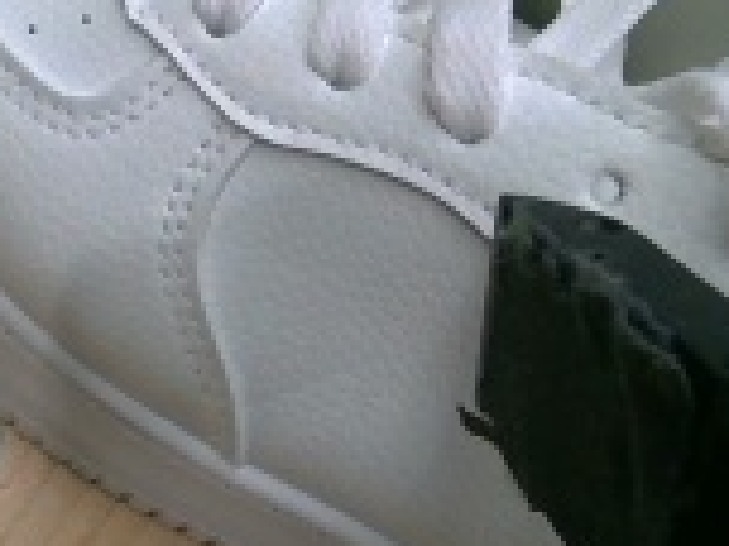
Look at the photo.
- How far off is point (338, 495) from whoever took this picture?
(A) 14.2 centimeters (B) 6.7 centimeters (C) 1.5 centimeters (D) 3.2 centimeters
- A
- Estimate the distance from the camera to point (309, 433).
(A) 13.8 centimeters (B) 22.6 centimeters (C) 36.9 centimeters (D) 8.5 centimeters
- A
- Which of point (721, 361) and point (683, 21) is the camera farther from?
(A) point (721, 361) (B) point (683, 21)
- B
- please estimate depth for point (318, 419)
(A) 6.3 centimeters (B) 20.3 centimeters (C) 13.7 centimeters (D) 9.3 centimeters
- C
- how far point (242, 275) from point (683, 21)
(A) 5.8 centimeters (B) 9.5 centimeters
- A
- From where this photo was taken, how far away is point (2, 313)?
(A) 14.0 centimeters (B) 6.6 centimeters
- A
